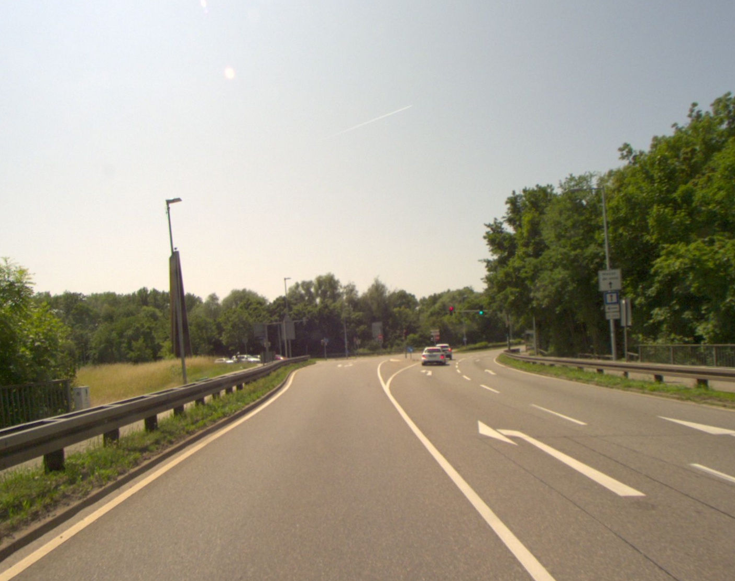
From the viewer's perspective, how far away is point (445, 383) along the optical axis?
21053 mm

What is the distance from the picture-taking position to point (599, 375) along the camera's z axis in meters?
18.4

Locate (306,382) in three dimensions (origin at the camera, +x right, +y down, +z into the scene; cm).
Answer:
(-287, 436, 2181)

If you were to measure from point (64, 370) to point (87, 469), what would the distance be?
241 inches

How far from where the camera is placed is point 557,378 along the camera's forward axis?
21.0 meters

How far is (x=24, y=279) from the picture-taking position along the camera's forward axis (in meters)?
8.68

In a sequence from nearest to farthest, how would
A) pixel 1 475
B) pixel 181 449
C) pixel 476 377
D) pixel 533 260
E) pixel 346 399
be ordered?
pixel 1 475 < pixel 181 449 < pixel 346 399 < pixel 476 377 < pixel 533 260

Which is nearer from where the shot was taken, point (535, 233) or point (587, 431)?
point (587, 431)

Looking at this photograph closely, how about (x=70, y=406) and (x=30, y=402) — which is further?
(x=70, y=406)

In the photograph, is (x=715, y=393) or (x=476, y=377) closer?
(x=715, y=393)

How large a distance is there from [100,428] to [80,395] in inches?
214

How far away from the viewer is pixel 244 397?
13.4 metres

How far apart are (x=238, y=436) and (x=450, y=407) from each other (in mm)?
6096

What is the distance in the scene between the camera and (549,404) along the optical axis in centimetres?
1282

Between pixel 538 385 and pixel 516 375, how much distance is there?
7.25 m

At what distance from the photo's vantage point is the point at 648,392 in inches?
547

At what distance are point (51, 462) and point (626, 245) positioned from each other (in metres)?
24.7

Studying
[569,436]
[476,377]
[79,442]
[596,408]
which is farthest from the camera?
[476,377]

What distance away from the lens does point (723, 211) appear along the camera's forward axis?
2156cm

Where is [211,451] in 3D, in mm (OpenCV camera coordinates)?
(-2591, 2660, 7456)

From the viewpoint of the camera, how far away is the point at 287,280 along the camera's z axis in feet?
152

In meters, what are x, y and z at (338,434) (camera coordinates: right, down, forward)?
(-0.58, 2.80, 8.91)

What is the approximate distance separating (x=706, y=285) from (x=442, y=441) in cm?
1358
